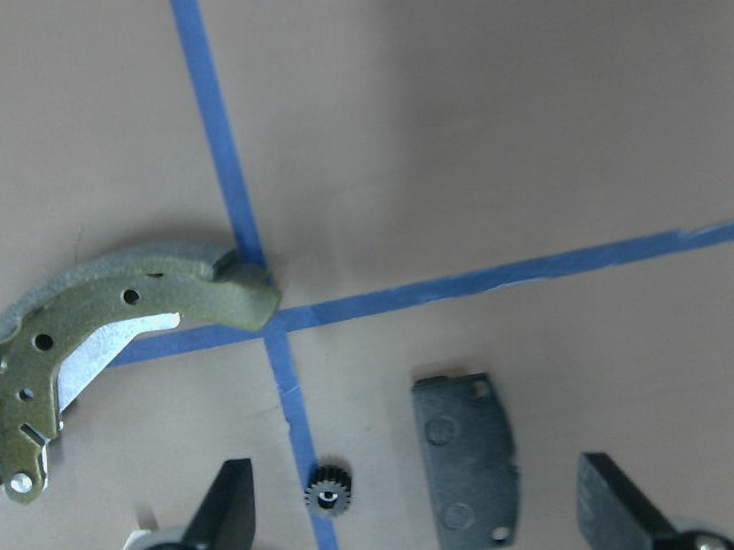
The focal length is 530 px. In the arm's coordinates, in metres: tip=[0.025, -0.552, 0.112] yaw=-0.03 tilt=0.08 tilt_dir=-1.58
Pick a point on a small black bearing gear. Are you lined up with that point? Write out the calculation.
Small black bearing gear: pixel (329, 484)
Going straight down, the gripper lands at: (399, 374)
Offset right in the picture ≈ -0.033 m
Offset up in the picture ≈ -0.049 m
Picture right, in the arm's axes = (cos(yaw), sin(yaw)) = (cos(-0.03), sin(-0.03)) = (1.000, -0.030)
Picture up, in the arm's axes = (-sin(yaw), cos(yaw)) = (0.030, 1.000)
Move = offset right × picture right + offset up × picture up = -0.033 × (1.000, -0.030) + (-0.049) × (0.030, 1.000) = (-0.034, -0.048) m
Goal = tip + move = (0.025, -0.552) + (-0.034, -0.048) = (-0.009, -0.600) m
Distance to move = √((-0.034)² + (-0.048)²) = 0.059 m
Lined up (within 0.02 m)? 0.059 ≥ 0.02, so no
